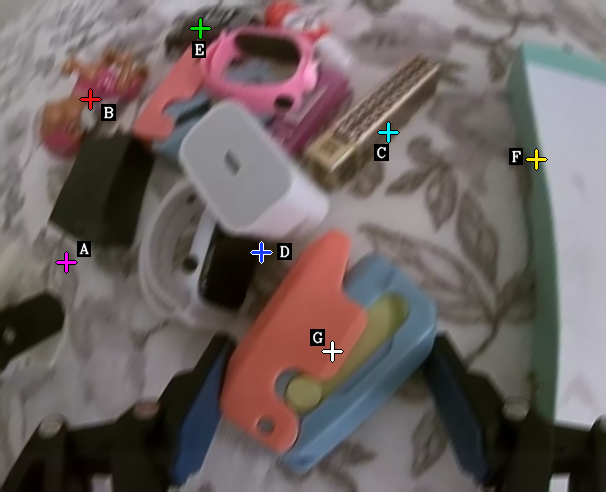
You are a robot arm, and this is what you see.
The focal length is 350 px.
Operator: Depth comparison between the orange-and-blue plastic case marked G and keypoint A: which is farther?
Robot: keypoint A
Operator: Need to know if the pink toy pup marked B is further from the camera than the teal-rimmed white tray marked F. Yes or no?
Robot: yes
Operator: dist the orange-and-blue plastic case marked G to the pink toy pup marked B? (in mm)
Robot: approximately 201 millimetres
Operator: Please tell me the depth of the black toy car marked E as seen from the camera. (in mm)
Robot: approximately 177 millimetres
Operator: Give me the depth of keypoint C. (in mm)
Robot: approximately 148 millimetres
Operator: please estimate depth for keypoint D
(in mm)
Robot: approximately 145 millimetres
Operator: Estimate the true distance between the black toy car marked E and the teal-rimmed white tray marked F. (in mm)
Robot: approximately 193 millimetres
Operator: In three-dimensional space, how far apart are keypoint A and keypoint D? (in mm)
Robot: approximately 117 millimetres
